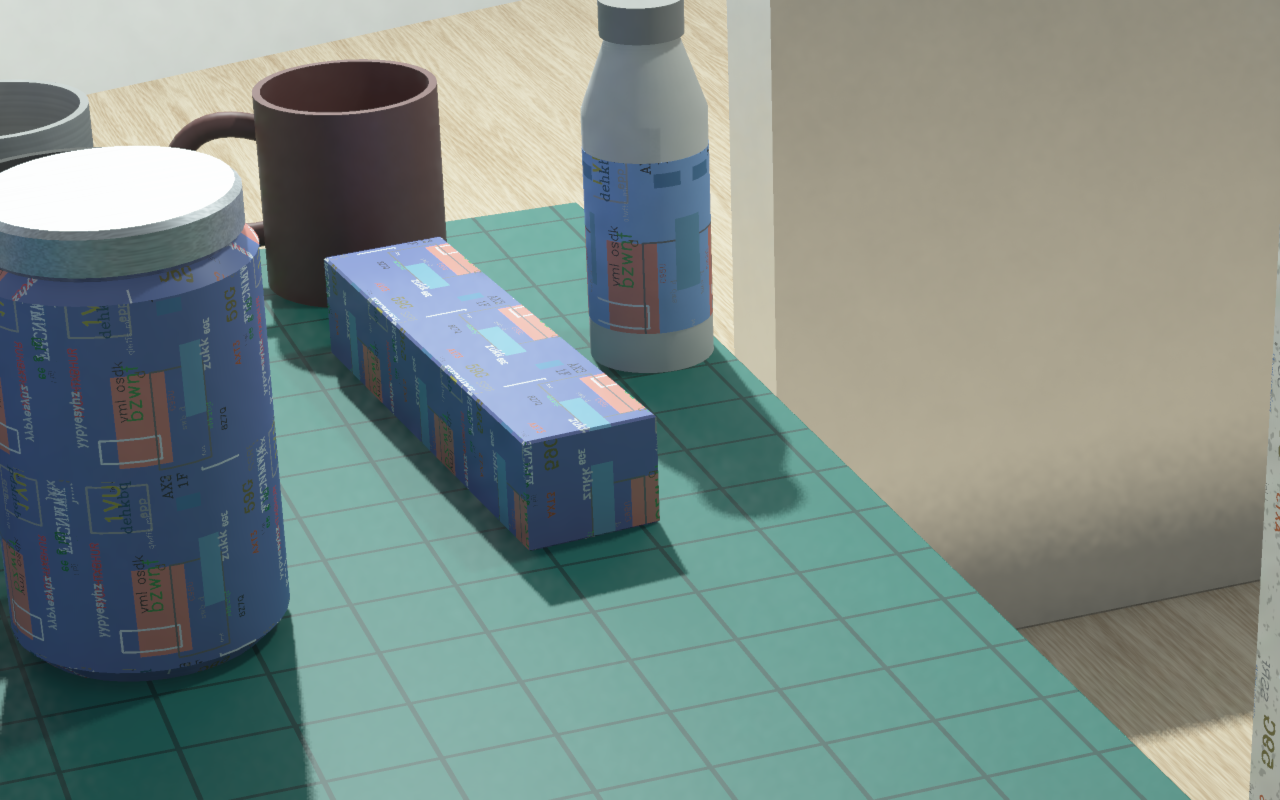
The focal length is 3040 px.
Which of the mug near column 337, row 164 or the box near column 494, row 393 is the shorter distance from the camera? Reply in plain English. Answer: The box is nearer the lens.
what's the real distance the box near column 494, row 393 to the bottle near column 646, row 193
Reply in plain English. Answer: Roughly 11.8 cm in a straight line.
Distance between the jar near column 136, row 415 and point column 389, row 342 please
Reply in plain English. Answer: Around 20.6 cm, point to point.
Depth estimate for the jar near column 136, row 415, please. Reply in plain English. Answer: The camera is 84.3 cm from the jar near column 136, row 415.
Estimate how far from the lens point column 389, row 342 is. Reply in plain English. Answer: It's about 104.1 cm away.
